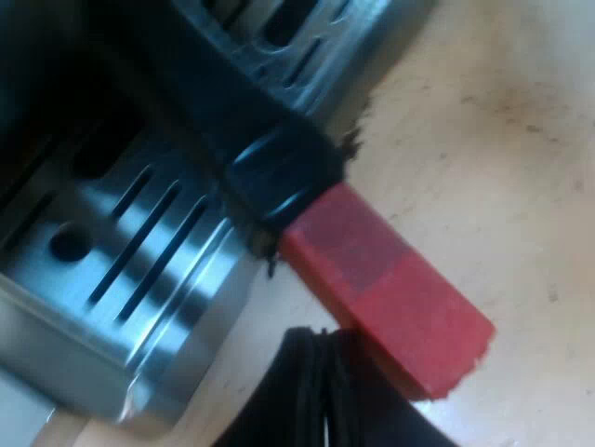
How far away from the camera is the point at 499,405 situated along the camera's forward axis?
0.993 feet

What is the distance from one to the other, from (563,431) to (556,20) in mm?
278

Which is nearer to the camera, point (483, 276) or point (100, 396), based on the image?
point (100, 396)

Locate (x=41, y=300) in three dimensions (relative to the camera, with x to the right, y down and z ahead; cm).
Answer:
(-11.6, 2.7, 24.9)

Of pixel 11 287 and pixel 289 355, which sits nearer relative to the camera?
pixel 289 355

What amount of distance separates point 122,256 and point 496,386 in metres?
0.206

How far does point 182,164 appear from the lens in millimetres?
277

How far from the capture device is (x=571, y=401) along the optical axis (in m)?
0.306

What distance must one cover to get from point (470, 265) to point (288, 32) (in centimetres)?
16.8

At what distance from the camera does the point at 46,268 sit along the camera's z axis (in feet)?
0.835

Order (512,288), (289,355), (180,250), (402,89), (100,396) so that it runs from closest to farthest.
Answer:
(289,355)
(100,396)
(180,250)
(512,288)
(402,89)

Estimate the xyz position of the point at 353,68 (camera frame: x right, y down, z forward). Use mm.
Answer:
(27, -96, 321)

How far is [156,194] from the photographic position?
10.65 inches

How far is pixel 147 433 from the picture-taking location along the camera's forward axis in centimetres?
26.3

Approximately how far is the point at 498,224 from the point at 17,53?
0.272 meters

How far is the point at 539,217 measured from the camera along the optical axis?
0.344m

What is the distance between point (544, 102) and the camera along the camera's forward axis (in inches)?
14.74

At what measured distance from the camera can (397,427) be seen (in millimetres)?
77

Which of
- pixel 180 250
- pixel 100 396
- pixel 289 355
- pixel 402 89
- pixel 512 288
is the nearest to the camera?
pixel 289 355

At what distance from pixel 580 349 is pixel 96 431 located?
0.853 feet

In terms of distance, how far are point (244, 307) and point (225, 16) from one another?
160mm

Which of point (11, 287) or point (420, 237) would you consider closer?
point (11, 287)

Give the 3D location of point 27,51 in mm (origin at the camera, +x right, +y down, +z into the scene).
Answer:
(-130, -87, 266)
